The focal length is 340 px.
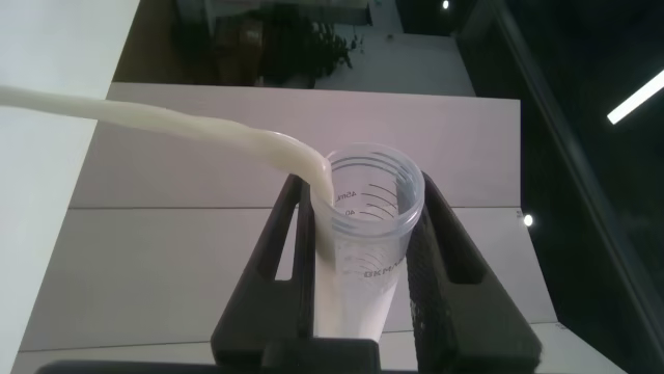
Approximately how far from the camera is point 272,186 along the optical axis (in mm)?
1114

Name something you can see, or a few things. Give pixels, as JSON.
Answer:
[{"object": "tube", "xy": [369, 224]}]

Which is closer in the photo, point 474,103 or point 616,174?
point 474,103

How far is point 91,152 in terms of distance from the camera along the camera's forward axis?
3.413 feet

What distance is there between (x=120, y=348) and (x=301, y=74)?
3.681 meters

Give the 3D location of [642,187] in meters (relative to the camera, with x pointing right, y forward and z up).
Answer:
(2.409, 2.560, 0.023)

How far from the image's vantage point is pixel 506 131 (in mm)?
1270

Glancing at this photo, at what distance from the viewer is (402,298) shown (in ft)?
3.538

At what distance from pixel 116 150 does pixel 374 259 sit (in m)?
1.178

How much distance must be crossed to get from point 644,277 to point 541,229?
32.33 inches

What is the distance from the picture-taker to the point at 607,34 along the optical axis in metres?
2.871

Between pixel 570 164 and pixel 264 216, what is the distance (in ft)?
9.729

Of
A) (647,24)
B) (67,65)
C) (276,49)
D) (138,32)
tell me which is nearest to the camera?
(67,65)

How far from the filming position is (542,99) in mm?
3217

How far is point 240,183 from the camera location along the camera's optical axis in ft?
3.610

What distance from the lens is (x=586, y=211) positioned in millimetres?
2752

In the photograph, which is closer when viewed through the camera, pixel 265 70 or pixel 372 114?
pixel 372 114

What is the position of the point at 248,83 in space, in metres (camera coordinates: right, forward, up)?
(-0.857, 3.557, 1.130)
